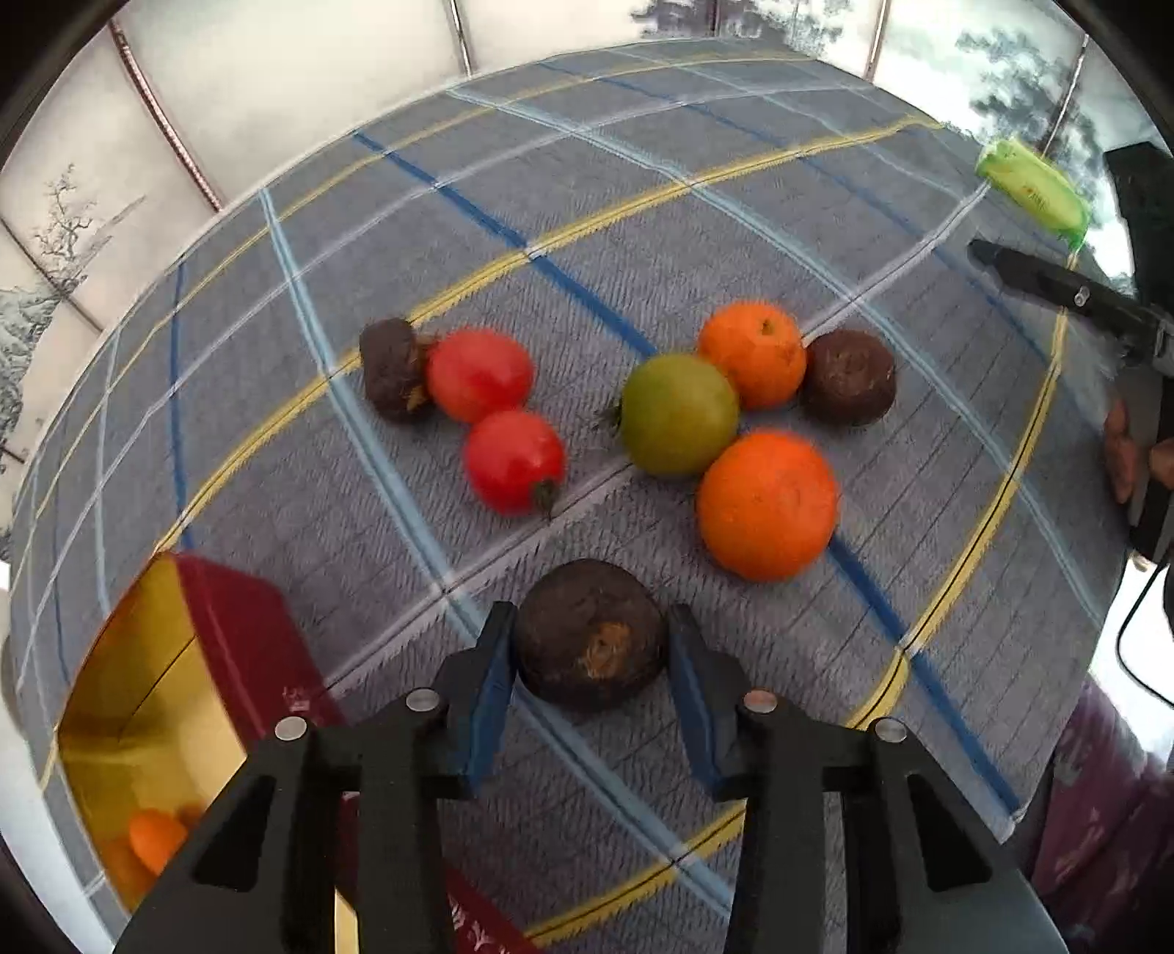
Input: How far from the camera would you say the green fruit at (679,405) is in cm? Roughly is fine.
Output: It's 12 centimeters away.
Input: For a two-finger grasp, how wide is the green fruit at (679,405) in cm? Roughly is fine.
Output: 3 centimeters, roughly.
Input: In this picture, how far from the camera is the dark brown fruit at (588,634) in cm? Roughly is fine.
Output: 10 centimeters from the camera.
